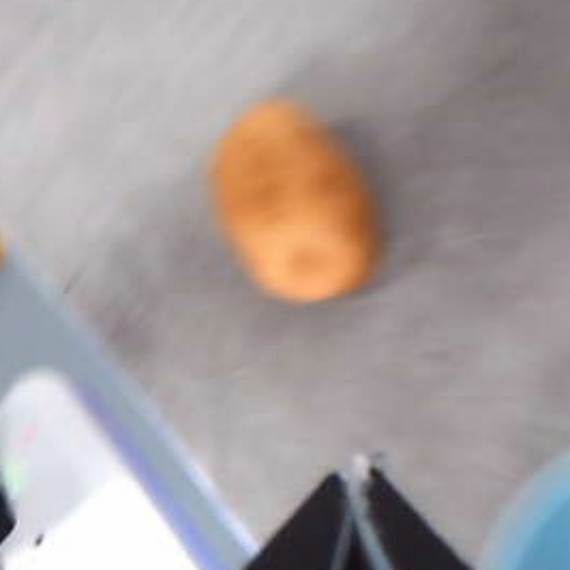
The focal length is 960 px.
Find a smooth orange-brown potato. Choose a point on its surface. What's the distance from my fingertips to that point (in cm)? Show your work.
Where the fingertips would meet: at (361, 494), depth ≈ 13.4 cm
Smooth orange-brown potato: at (294, 204), depth ≈ 38.5 cm
Forward = object depth - fingertip depth = 38.5 - 13.4 = 25.1 cm
Right of the fingertips ≈ -2.7 cm
Down from the fingertips ≈ -6.7 cm
Total distance = sqrt(forward^2 + right^2 + down^2) = sqrt(25.1^2 + (-2.7)^2 + (-6.7)^2) = 26.1 cm
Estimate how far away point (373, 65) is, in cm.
46.5
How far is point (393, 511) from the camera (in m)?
0.12
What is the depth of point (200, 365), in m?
0.45
